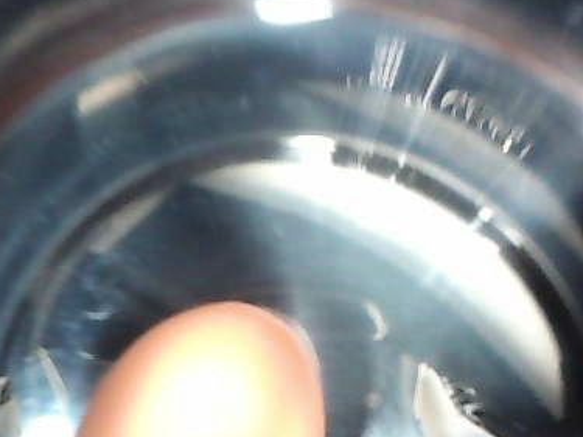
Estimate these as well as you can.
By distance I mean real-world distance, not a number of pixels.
Let me check the distance from the point at (342, 257) to the point at (159, 288). -> 0.046 metres
Tell me the distance from the viewpoint to the point at (342, 257). -> 0.175 metres
Need the closer of the point at (159, 288) and the point at (109, 14) to the camera. -> the point at (109, 14)
